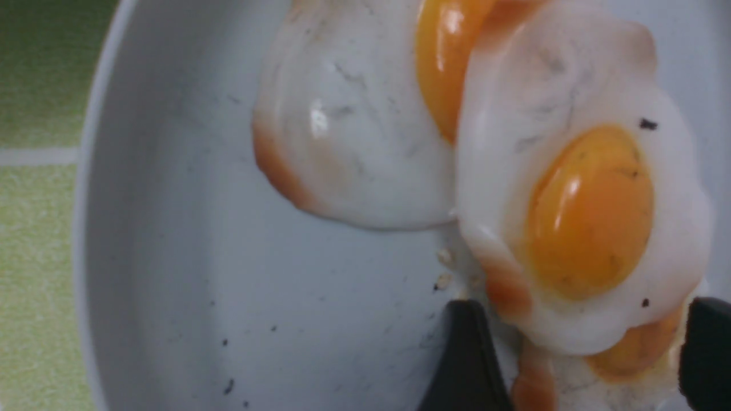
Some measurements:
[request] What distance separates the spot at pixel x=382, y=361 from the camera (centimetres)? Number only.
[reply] 11.1
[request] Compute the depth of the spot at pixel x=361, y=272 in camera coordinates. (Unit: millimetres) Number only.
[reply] 106
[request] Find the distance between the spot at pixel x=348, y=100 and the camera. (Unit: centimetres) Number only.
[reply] 9.6
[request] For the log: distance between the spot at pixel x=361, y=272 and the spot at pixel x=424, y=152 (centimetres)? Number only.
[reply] 2.7
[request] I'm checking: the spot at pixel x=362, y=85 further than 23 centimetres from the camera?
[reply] no
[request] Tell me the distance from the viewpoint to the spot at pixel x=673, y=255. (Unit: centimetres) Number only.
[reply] 11.9
